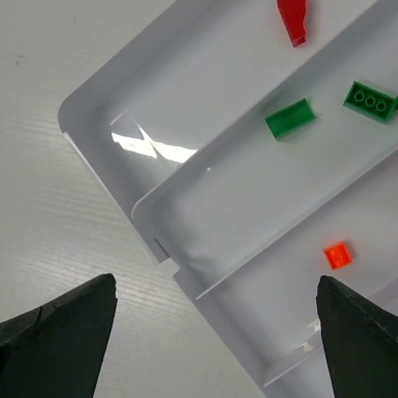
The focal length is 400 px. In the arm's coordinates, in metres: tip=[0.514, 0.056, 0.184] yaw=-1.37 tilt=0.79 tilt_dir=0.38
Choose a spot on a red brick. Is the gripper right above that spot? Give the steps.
Red brick: at (292, 15)
Spot straight below the gripper: (262, 237)
Offset right in the image ≈ 0.021 m
Offset up in the image ≈ 0.154 m
Image right, in the arm's axes = (cos(yaw), sin(yaw)) = (cos(-1.37), sin(-1.37)) = (0.199, -0.980)
Image up, in the arm's axes = (-sin(yaw), cos(yaw)) = (0.980, 0.199)
Move = offset right × image right + offset up × image up = 0.021 × (0.199, -0.980) + 0.154 × (0.980, 0.199) = (0.155, 0.010) m
Target = tip + move = (0.514, 0.056) + (0.155, 0.010) = (0.669, 0.066) m
Distance to move = √(0.155² + 0.010²) = 0.155 m
Lined up (within 0.02 m)? 0.155 ≥ 0.02, so no
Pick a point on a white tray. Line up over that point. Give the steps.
White tray: at (202, 83)
Spot straight below the gripper: (262, 237)
Offset right in the image ≈ -0.046 m
Offset up in the image ≈ 0.116 m
Image right, in the arm's axes = (cos(yaw), sin(yaw)) = (cos(-1.37), sin(-1.37)) = (0.199, -0.980)
Image up, in the arm's axes = (-sin(yaw), cos(yaw)) = (0.980, 0.199)
Move = offset right × image right + offset up × image up = -0.046 × (0.199, -0.980) + 0.116 × (0.980, 0.199) = (0.105, 0.068) m
Target = tip + move = (0.514, 0.056) + (0.105, 0.068) = (0.619, 0.124) m
Distance to move = √(0.105² + 0.068²) = 0.125 m
Lined up already (within 0.02 m)? 0.125 ≥ 0.02, so no
